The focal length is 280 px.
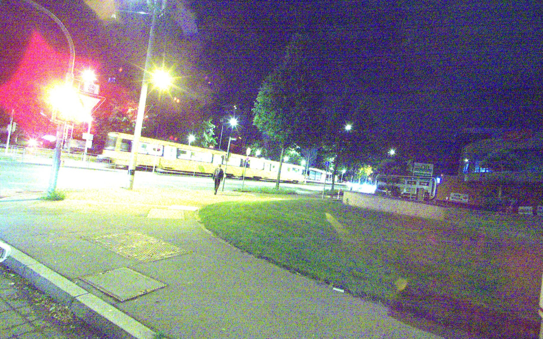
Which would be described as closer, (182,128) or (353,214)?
(353,214)

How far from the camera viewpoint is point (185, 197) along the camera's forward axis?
12742mm

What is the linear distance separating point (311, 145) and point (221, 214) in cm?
1864

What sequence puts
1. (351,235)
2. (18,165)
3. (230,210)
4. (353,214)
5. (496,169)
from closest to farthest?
(351,235), (353,214), (230,210), (496,169), (18,165)

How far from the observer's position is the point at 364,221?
652 cm

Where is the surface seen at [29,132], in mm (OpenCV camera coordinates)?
(-43413, -7729, 49790)

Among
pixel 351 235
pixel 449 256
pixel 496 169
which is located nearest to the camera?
pixel 449 256

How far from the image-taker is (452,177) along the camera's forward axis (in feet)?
185

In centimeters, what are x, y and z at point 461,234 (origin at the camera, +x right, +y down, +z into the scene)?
(411, 120, 608)

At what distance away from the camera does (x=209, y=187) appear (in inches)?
889

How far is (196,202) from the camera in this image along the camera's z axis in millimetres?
10982

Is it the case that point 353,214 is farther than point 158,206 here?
No

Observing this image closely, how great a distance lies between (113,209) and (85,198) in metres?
2.43

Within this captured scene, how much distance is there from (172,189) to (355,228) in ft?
41.9

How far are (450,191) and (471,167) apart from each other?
24.8ft

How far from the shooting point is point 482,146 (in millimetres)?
47566

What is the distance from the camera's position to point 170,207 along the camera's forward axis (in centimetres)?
921

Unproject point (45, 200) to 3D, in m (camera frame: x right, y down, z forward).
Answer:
(-6.68, 0.67, 8.20)

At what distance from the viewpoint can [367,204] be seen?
8.06 m

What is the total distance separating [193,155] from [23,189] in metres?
22.1

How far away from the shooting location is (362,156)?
42798 mm

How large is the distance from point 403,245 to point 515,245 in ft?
8.33
